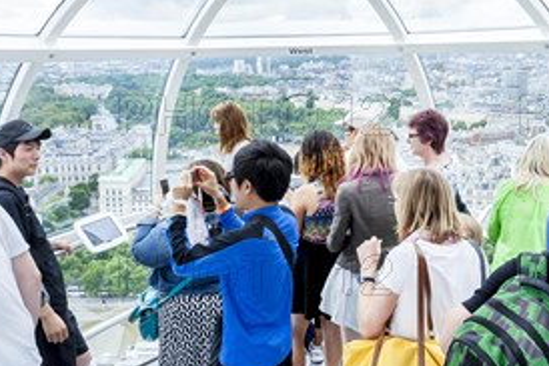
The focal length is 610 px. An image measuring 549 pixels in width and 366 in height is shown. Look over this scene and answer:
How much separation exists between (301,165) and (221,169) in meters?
0.57

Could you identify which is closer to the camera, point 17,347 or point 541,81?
point 17,347

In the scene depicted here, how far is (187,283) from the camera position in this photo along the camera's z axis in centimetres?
344

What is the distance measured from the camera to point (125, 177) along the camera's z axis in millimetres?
5660

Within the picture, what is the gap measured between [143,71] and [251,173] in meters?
3.05

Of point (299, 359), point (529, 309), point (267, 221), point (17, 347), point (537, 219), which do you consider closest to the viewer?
point (529, 309)

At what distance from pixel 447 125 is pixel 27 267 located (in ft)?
8.21

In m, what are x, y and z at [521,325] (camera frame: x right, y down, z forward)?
(0.67, 0.38, 1.60)

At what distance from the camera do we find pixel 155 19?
17.4ft

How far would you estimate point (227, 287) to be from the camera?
280 cm

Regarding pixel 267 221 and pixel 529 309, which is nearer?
pixel 529 309

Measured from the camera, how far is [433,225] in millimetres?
2511

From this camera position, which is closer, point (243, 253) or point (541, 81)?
point (243, 253)

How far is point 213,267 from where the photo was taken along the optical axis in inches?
106

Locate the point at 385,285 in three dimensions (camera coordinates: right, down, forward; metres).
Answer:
(0.45, 0.41, 2.44)

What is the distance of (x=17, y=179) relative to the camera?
311cm

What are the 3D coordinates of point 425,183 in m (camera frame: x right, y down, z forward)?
(0.65, 0.00, 2.54)

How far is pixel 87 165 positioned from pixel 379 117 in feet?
9.22

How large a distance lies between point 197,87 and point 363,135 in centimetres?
259

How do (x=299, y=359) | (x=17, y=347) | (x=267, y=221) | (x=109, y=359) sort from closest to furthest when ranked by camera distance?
(x=17, y=347)
(x=267, y=221)
(x=299, y=359)
(x=109, y=359)

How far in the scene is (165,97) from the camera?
18.3 ft

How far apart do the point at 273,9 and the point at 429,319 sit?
3.82 m

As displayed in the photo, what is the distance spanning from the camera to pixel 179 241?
2.74 metres
